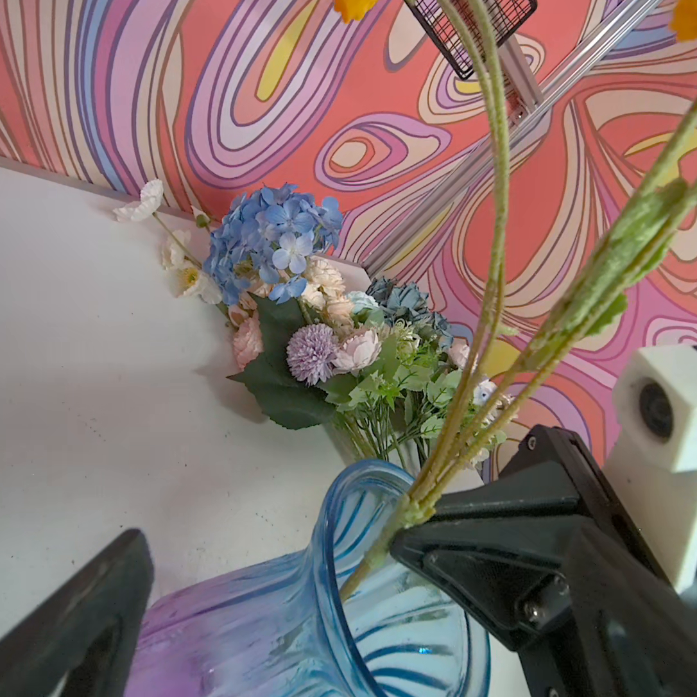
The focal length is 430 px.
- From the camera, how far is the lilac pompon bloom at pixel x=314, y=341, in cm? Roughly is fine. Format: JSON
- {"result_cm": 46}
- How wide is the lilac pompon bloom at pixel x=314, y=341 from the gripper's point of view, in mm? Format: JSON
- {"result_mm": 51}
